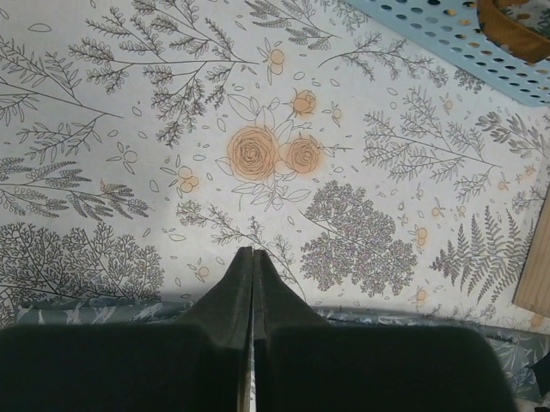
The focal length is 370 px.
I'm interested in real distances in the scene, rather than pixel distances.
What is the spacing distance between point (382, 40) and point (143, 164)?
0.213 m

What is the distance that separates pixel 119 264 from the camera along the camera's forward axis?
242 mm

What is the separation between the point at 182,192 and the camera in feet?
0.829

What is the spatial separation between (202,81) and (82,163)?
0.095 metres

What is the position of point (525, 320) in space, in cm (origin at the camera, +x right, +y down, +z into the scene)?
(28.0, 12.8, 41.9)

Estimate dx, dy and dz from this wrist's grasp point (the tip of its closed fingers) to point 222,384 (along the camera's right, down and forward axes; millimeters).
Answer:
(1, 4, -99)

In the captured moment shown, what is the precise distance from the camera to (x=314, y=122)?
28.6 cm

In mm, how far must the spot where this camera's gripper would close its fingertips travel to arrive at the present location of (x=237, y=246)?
126

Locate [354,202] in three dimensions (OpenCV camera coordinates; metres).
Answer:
(0.065, -0.003, 0.310)

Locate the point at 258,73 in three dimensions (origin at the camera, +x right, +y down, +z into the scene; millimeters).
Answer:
(-12, -95, 264)

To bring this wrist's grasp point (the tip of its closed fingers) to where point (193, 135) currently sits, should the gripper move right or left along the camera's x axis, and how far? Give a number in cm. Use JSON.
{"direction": "left", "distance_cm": 4.8}

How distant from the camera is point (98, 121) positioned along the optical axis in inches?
8.92

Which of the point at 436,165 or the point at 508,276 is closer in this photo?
the point at 436,165

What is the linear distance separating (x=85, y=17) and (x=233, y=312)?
0.219m

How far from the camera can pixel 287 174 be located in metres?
0.282

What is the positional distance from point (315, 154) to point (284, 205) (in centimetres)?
4.7

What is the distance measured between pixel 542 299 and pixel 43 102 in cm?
46.8

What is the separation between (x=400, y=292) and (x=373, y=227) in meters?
0.071

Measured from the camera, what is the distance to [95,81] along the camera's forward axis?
0.223 meters

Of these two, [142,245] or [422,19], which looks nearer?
[142,245]

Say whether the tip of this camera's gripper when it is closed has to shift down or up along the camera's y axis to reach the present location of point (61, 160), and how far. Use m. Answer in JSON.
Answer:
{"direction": "up", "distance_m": 0.049}

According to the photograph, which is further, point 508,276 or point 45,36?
point 508,276

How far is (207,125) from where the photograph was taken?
254 millimetres

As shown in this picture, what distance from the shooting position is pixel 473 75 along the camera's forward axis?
0.345m

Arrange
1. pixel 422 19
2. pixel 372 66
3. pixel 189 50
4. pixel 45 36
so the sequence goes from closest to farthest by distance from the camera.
pixel 45 36 → pixel 189 50 → pixel 422 19 → pixel 372 66

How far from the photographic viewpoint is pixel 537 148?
392 mm

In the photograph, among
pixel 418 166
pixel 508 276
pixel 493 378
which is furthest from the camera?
pixel 508 276
